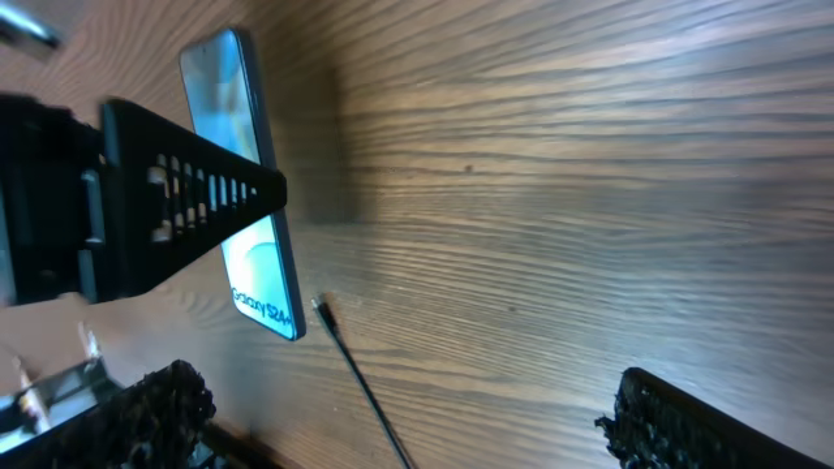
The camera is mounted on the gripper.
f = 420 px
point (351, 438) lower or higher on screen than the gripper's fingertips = lower
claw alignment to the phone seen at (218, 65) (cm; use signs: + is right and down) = [-9.8, -6.0]
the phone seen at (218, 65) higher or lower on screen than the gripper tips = higher
